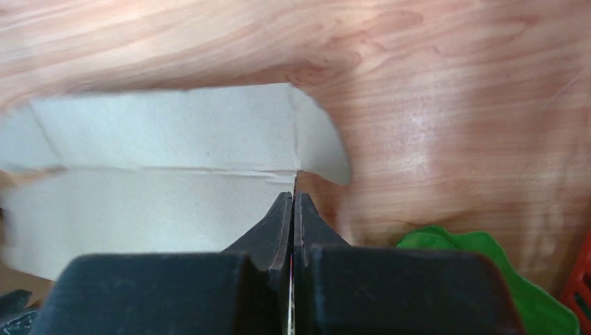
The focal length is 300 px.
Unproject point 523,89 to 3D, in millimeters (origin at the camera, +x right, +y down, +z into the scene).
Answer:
(128, -42, 164)

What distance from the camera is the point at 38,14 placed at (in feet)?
0.686

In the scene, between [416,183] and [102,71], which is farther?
[102,71]

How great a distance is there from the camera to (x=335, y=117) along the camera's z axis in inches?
7.50

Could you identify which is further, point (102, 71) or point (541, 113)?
point (102, 71)

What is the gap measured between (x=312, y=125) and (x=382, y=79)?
0.049 meters

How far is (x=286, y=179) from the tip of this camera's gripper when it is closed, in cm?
4.2

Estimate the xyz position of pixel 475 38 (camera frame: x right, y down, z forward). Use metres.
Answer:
(0.099, -0.069, 0.160)

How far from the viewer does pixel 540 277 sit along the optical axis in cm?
19.7

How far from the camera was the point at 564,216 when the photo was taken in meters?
0.181

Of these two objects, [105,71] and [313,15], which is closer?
[313,15]

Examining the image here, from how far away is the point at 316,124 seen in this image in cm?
18.5

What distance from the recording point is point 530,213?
0.185 metres

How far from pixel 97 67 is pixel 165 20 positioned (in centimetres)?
6.6

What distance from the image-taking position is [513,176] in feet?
0.590

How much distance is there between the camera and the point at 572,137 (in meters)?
0.166

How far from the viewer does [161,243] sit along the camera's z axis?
0.216 m

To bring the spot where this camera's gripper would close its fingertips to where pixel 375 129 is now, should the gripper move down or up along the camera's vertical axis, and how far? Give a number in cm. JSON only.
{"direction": "up", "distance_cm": 4.1}

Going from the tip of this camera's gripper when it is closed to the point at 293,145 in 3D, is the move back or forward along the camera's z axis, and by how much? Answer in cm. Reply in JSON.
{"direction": "forward", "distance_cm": 3.5}

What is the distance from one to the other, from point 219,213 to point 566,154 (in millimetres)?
217

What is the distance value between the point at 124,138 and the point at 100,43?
6.8 centimetres

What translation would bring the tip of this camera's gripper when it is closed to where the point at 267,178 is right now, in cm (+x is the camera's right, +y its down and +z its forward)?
(-1.0, -1.0, 4.6)

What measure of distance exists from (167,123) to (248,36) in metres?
0.080

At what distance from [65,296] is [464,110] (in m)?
0.194

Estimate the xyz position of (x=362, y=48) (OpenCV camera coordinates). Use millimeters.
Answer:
(41, -68, 173)
